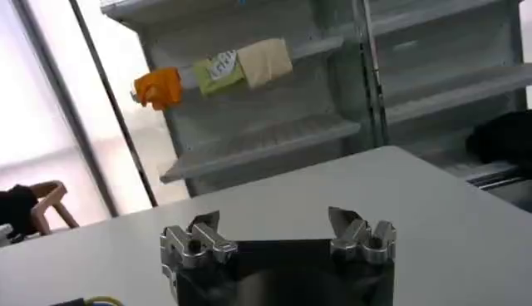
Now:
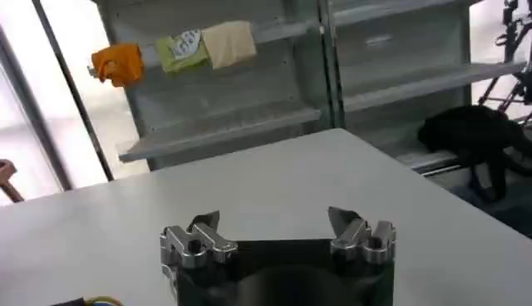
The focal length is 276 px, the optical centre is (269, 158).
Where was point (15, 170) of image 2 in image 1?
[66, 191]
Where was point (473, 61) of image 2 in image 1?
[526, 60]
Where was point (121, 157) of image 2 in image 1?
[162, 178]
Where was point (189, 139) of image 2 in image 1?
[227, 158]
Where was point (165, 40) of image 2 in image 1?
[202, 62]
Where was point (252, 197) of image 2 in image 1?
[310, 227]
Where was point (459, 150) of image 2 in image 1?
[517, 161]
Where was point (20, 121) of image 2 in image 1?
[69, 145]
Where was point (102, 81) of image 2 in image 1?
[144, 105]
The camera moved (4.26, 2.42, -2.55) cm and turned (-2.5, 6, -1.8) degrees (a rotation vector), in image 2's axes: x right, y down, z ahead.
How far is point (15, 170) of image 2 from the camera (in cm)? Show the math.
Same point in image 1: (66, 191)
Lens distortion: small
Corrected for the turn = (66, 191) rotated by (2.5, -6, 1.8) degrees = (18, 174)
Shift in y = 174 - 170 = 4 px, too small to triangulate
Depth ~ 153.0 cm
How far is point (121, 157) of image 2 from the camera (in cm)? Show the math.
Same point in image 1: (162, 178)
Lens distortion: small
Corrected for the turn = (162, 178) rotated by (2.5, -6, 1.8) degrees = (127, 163)
Shift in x = 127 - 121 = 6 px, too small to triangulate
Depth ~ 118.2 cm
